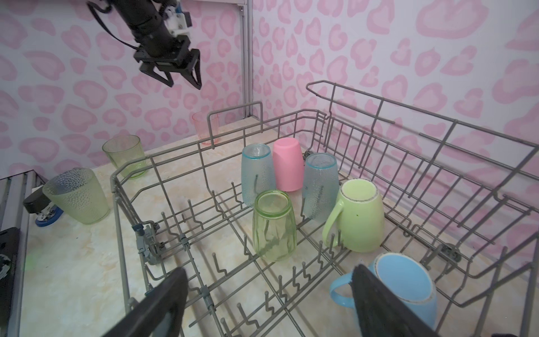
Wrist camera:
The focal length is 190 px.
The light-blue mug at (403, 275) — depth? A rough figure will do. Answer: 21 cm.
The rack — depth? A rough figure will do. Answer: 35 cm.
The light-green mug at (356, 213) — depth? A rough figure will do. Answer: 30 cm.
what length is the light-green mug at (356, 213)
A rough figure will do. Answer: 12 cm.
Estimate, in the real 3D scene, the distance from the rack at (158, 245) to the light-green mug at (356, 213). A rough figure will do. Answer: 35 cm.
gripper aperture needed for the light-green mug at (356, 213)? A rough figure will do. Answer: 8 cm.
